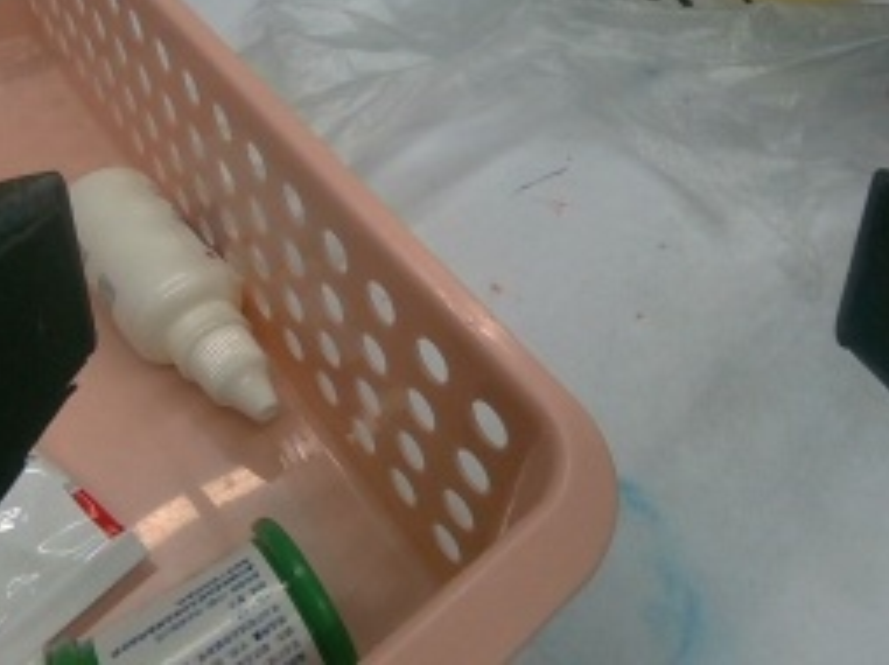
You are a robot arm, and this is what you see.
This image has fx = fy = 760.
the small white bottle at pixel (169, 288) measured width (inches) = 1.2
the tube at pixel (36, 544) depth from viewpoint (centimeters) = 16.1
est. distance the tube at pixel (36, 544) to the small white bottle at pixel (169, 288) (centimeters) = 6.2
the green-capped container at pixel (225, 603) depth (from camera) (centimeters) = 13.2
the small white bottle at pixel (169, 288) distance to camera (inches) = 7.2
